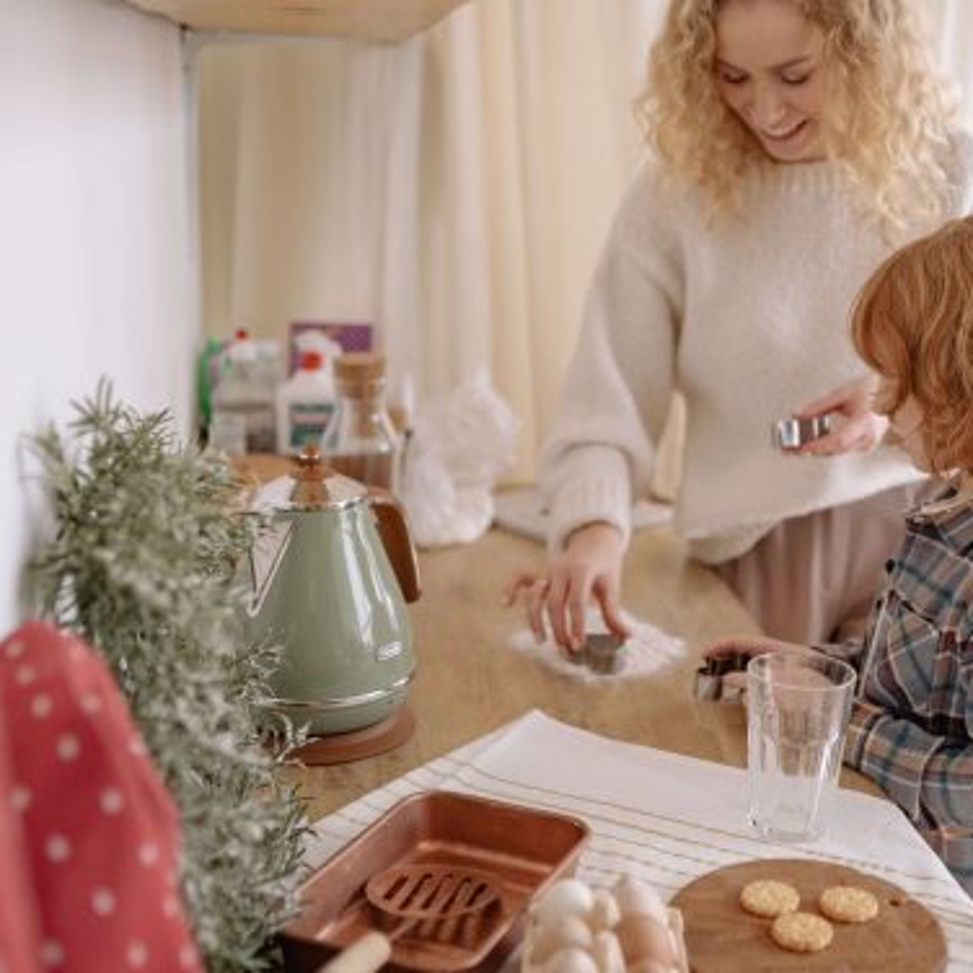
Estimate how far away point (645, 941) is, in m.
0.716
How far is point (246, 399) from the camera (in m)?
1.811
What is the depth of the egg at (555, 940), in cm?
69.9
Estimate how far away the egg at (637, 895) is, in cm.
74.1
